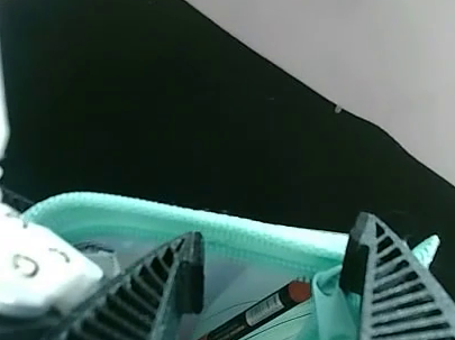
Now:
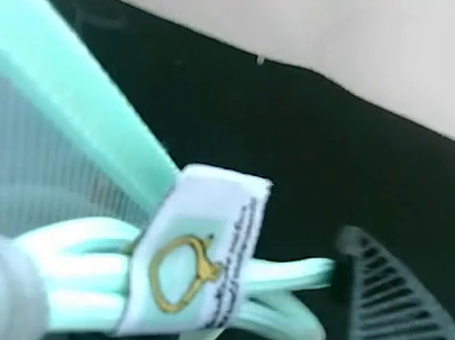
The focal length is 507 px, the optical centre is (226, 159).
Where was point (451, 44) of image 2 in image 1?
out of view
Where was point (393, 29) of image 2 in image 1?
out of view
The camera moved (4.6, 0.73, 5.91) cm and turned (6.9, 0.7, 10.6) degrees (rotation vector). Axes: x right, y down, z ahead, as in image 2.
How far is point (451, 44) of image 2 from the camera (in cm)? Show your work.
In image 1: out of view, so can't triangulate
Estimated depth ~ 29.5 cm
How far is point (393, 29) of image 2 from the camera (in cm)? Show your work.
In image 1: out of view, so can't triangulate
Estimated depth ~ 31.2 cm
